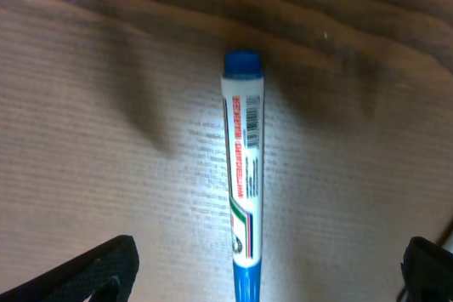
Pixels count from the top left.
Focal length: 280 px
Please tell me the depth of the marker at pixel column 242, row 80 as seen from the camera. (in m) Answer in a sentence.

In camera coordinates, the marker at pixel column 242, row 80 has a depth of 0.098 metres.

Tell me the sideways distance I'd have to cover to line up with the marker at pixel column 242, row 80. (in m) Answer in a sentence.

For the fingers to line up with the marker at pixel column 242, row 80, the hand should shift 0.008 metres to the left.

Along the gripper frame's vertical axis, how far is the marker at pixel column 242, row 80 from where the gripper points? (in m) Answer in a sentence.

On the wrist cam picture, the marker at pixel column 242, row 80 is away from where the fingers aim, vertically, by 0.052 metres up.

